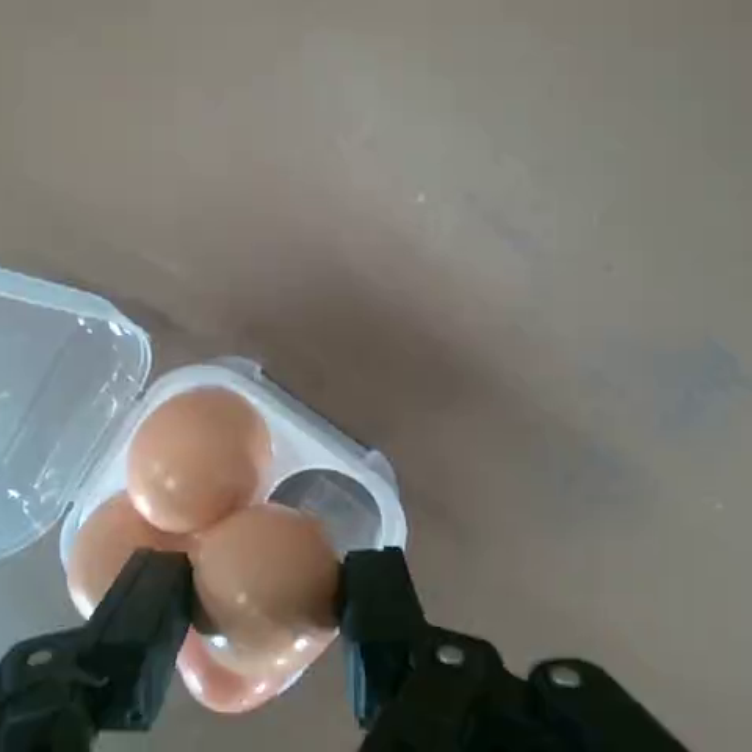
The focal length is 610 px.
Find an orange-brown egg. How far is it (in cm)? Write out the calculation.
Position in the image: (265, 563)
Endpoints: (264, 505), (268, 672)
Apparent size = sqrt((268 - 264)^2 + (672 - 505)^2) = 167 px
True size: about 3.5 cm
Depth = focal length * true size / apparent size = 610 * 3.5 / 167 = 12.8 cm
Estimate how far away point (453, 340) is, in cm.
22.0
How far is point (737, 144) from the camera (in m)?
0.20
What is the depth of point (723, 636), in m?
0.23
